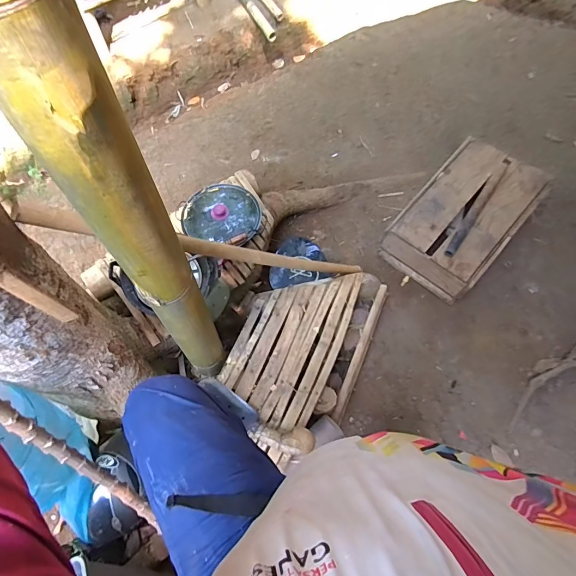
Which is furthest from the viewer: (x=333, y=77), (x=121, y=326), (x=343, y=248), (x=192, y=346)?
(x=333, y=77)

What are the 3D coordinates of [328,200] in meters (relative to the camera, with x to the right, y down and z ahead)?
(0.164, -0.375, 1.647)

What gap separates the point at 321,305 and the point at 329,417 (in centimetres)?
34.6

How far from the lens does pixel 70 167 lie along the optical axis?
37.5cm

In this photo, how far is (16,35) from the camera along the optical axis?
263 mm

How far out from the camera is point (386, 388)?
1407mm

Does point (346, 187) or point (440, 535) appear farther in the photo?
point (346, 187)

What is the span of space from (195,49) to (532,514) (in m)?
2.671

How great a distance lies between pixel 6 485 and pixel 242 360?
1.042 m

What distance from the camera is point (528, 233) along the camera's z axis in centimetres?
162.8

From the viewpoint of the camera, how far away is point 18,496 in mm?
157

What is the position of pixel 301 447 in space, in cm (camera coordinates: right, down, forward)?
(3.2, 42.8, 103.0)

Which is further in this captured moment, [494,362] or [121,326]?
[494,362]

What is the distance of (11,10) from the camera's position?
251mm

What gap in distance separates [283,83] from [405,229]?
1.284 metres

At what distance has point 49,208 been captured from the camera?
0.568 meters

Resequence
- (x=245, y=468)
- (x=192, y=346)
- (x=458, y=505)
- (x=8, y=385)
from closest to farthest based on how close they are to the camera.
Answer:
(x=458, y=505) → (x=245, y=468) → (x=8, y=385) → (x=192, y=346)

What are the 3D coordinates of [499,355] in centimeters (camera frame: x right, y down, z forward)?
(75.7, 24.4, 146.1)

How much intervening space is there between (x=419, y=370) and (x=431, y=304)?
0.270 meters

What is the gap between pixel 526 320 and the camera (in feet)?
4.894

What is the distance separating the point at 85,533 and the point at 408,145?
6.680ft

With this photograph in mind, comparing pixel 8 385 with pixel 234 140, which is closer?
pixel 8 385

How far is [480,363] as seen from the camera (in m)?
1.451
